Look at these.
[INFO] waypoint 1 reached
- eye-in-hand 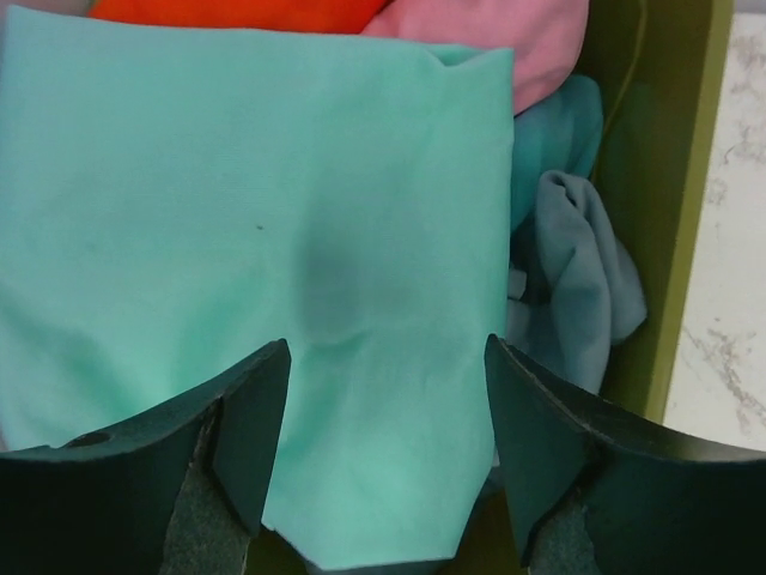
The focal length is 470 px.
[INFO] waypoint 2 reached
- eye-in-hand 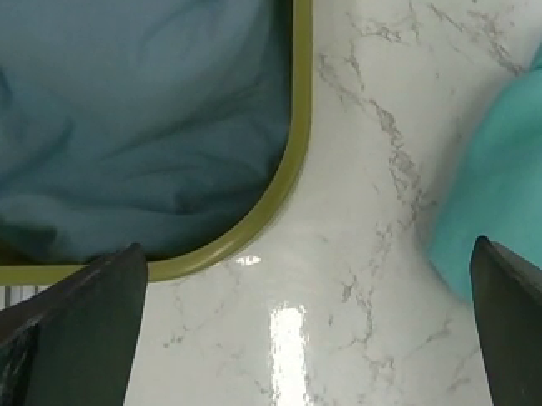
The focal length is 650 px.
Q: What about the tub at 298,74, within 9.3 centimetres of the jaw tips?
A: No
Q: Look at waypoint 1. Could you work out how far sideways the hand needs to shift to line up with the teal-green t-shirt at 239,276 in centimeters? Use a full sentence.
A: The side-to-side move that centers the gripper on the teal-green t-shirt at 239,276 is 5.6 centimetres to the left.
